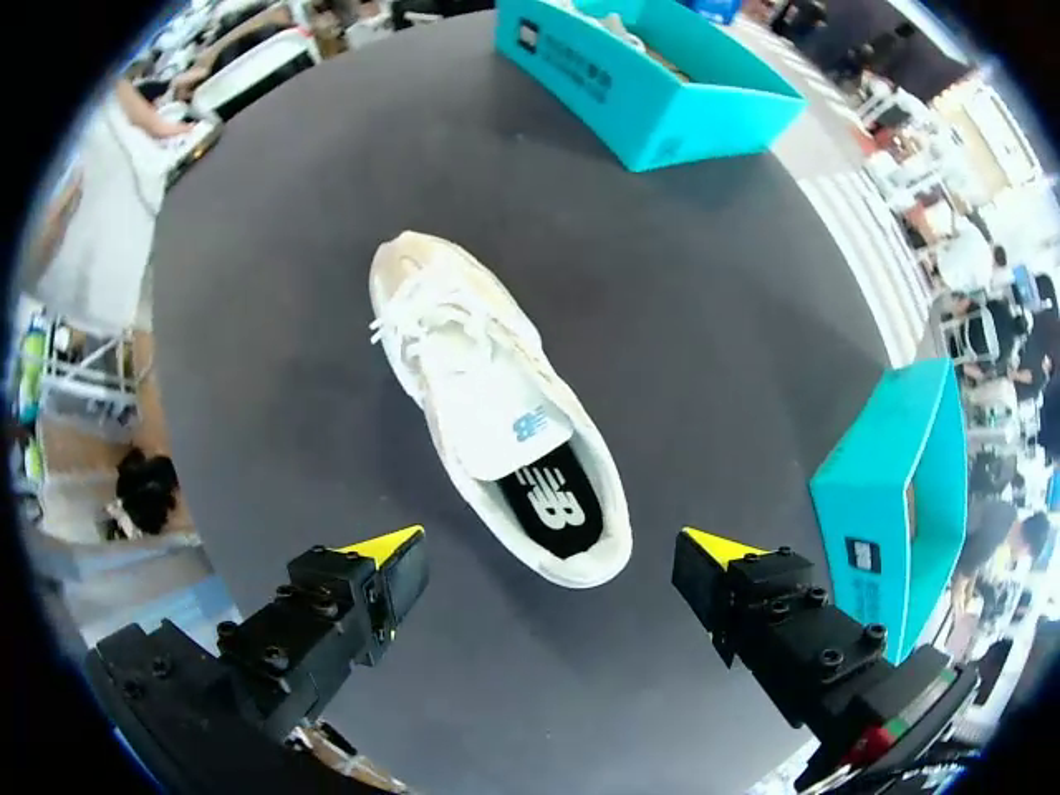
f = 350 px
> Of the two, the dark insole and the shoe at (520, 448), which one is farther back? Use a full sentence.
When the dark insole and the shoe at (520, 448) are compared by camera distance, the farther is the dark insole.
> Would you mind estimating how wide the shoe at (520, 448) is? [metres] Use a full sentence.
The real width of the shoe at (520, 448) is roughly 0.078 metres.
